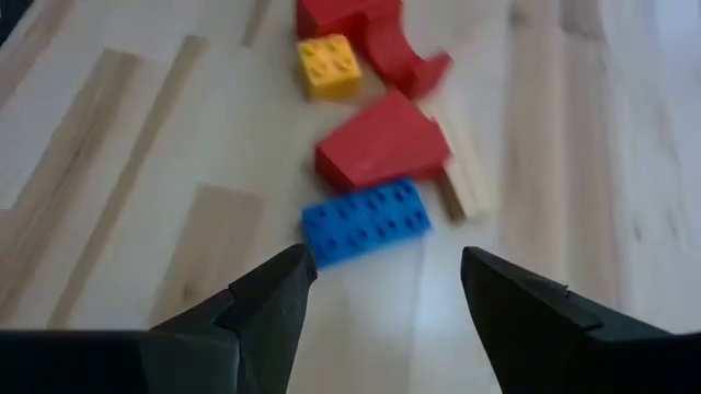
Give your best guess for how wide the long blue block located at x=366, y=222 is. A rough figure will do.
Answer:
32 millimetres
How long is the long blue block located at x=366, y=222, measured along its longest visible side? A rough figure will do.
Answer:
66 millimetres
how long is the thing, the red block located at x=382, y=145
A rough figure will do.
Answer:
71 millimetres
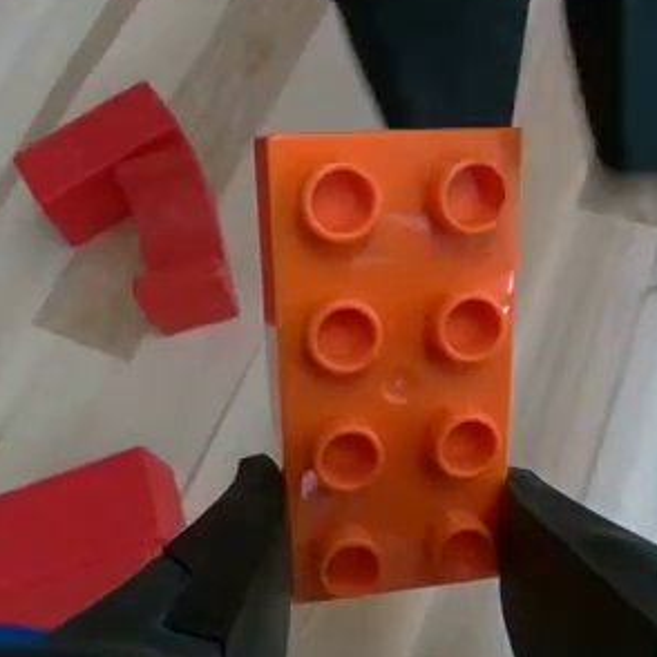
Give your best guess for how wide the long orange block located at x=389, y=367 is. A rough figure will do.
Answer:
31 millimetres
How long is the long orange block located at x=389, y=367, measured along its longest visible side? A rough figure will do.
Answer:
60 millimetres
